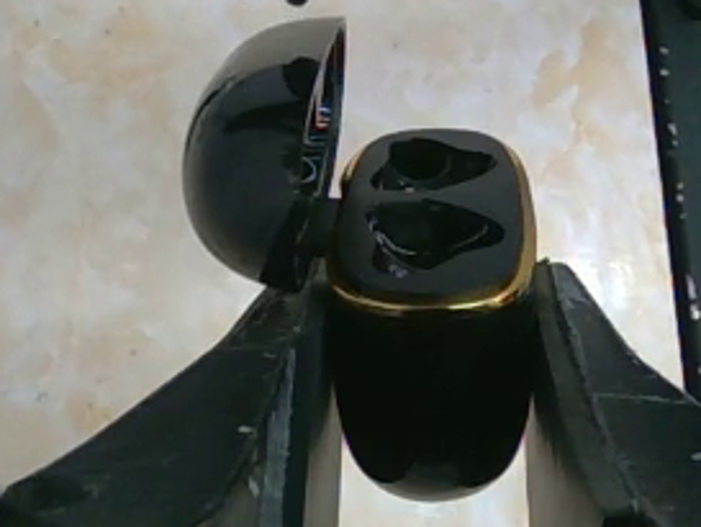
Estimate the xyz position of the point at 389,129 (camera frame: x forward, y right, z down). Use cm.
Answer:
(41.6, 1.5, -5.1)

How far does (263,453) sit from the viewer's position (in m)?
0.09

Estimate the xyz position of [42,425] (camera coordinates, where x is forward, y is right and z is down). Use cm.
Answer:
(36.1, -9.5, 5.0)

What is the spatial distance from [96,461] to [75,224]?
1.004ft

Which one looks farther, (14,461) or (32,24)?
(32,24)

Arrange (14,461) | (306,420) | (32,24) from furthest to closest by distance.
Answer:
(32,24) > (14,461) > (306,420)

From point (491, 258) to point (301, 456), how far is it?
1.19 inches

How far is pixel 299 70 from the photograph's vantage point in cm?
12.9

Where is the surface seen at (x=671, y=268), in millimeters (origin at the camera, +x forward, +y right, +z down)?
(425, 125, 2)

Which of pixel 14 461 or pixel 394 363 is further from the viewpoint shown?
pixel 14 461

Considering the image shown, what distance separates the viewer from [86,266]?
379 millimetres

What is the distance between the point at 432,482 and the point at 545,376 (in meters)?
0.02

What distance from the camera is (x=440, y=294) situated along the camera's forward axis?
0.11 meters

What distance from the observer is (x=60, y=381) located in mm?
366

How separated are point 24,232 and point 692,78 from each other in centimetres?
26.7

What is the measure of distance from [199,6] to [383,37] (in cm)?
7.1

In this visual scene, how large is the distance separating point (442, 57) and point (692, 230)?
11.8 cm

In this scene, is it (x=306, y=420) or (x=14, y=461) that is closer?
(x=306, y=420)

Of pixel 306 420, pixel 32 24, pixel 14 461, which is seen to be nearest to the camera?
pixel 306 420

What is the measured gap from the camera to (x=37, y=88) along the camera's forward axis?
394 mm

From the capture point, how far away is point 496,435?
11.9cm

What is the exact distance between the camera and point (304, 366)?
0.354ft

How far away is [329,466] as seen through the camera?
120 mm
